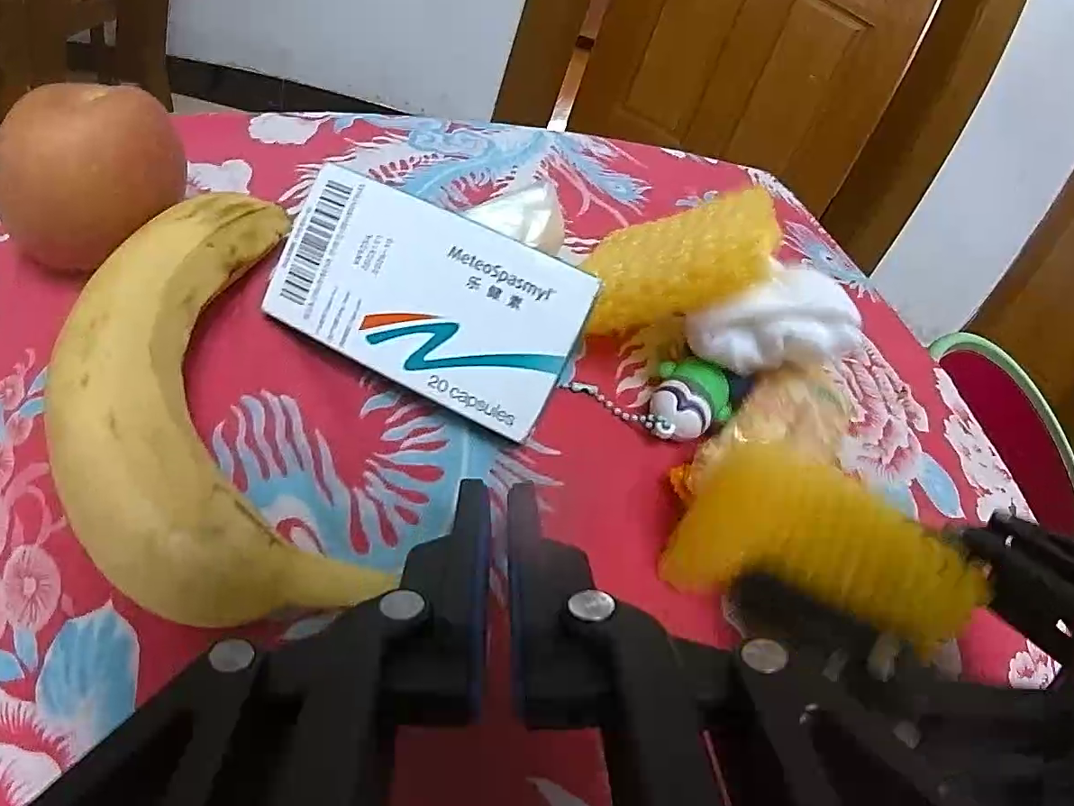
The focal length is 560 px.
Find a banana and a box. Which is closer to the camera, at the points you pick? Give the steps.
Banana: at (141, 408), depth ≈ 10.0 cm
Box: at (434, 314), depth ≈ 14.8 cm
Compare the depths: 10.0 < 14.8
Closer: banana
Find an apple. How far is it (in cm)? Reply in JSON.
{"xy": [87, 174], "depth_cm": 12.5}
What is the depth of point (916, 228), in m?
1.011
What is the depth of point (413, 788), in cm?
9.0
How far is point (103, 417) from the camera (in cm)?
9.3
